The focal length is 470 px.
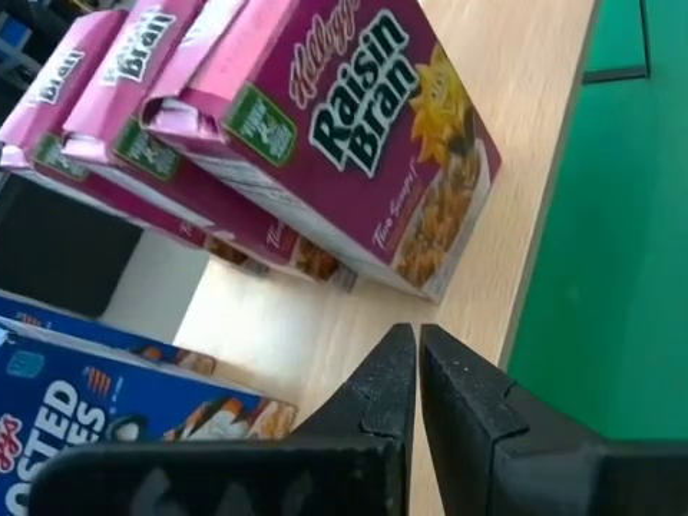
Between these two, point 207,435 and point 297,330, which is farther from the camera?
point 297,330

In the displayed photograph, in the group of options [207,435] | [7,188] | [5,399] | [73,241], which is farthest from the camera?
[73,241]

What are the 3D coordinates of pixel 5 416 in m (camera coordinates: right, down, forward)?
(-0.091, 0.043, 0.129)

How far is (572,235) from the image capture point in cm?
31.3

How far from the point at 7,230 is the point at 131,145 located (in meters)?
2.242

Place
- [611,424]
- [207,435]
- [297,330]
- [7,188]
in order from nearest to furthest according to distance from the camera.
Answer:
[207,435] → [297,330] → [611,424] → [7,188]

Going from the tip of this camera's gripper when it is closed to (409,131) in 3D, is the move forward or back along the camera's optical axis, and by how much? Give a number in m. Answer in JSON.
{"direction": "forward", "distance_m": 0.039}

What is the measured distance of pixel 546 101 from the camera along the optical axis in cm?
19.9

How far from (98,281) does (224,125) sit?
244.4 centimetres

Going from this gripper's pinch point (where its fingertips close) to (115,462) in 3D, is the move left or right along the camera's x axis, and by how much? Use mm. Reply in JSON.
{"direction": "left", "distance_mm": 35}

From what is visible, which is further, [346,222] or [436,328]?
[346,222]

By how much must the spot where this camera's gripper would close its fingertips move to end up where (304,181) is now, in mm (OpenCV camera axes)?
(-27, -40, 14)

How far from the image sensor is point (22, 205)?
1984 millimetres

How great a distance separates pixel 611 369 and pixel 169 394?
0.798 ft

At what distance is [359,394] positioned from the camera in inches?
2.75

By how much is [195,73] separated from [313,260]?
0.337 ft

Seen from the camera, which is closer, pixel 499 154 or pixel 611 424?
pixel 499 154

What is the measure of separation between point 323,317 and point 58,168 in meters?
0.122

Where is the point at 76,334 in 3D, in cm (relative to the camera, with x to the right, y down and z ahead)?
(-11.3, 3.3, 20.3)

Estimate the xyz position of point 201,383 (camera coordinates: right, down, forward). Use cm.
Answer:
(-5.3, 4.7, 17.5)

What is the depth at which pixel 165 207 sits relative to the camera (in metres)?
0.166

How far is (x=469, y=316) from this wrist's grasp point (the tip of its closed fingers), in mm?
74

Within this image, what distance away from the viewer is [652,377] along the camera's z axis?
25.2 centimetres

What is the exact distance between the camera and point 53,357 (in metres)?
0.136

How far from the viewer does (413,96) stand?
145 millimetres

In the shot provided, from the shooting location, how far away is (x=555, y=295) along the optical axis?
30.3 cm

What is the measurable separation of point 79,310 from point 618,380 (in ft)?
7.880
